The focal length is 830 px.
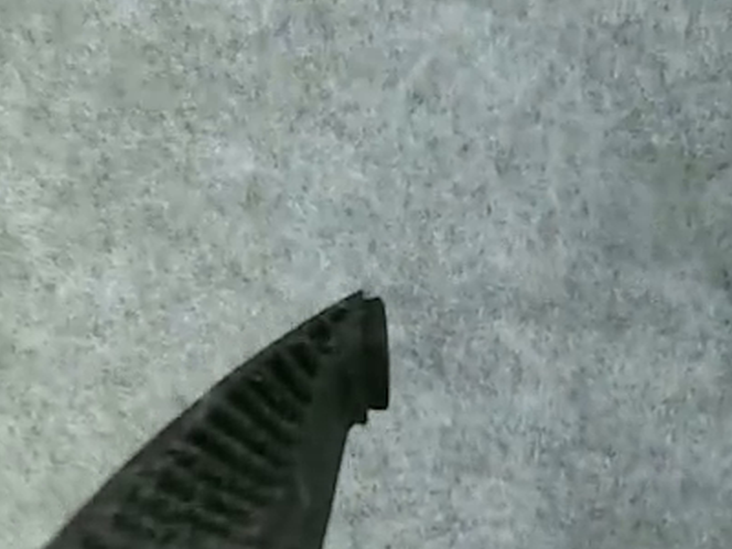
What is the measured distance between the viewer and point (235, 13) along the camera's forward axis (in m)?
0.192

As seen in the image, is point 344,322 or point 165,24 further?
point 165,24

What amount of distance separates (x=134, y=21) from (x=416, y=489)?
130 mm

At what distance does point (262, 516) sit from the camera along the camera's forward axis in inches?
3.63

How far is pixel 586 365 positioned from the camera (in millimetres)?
190

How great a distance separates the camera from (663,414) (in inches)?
7.41

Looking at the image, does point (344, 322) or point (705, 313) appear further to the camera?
point (705, 313)

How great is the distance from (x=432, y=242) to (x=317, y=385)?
0.280 ft

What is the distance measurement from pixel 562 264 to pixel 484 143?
0.108ft

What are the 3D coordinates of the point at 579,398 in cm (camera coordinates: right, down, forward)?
(4.9, 2.8, 19.1)

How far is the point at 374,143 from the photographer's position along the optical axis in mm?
191

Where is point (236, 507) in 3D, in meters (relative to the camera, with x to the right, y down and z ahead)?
(-0.014, 0.025, 0.093)

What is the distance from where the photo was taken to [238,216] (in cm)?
20.0

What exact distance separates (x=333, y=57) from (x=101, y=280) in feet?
0.262

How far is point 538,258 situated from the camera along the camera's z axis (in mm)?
188

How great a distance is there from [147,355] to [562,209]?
0.353 feet

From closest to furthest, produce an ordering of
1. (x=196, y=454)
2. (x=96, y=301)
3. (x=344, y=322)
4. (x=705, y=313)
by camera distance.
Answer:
(x=196, y=454) → (x=344, y=322) → (x=705, y=313) → (x=96, y=301)

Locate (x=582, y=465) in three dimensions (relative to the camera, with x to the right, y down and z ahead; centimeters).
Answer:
(5.0, 4.4, 19.4)

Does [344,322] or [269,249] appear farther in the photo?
[269,249]

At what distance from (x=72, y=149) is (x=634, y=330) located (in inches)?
5.53

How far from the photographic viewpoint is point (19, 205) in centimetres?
21.0

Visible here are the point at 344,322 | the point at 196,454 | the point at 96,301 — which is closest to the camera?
the point at 196,454

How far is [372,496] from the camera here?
20.5 centimetres
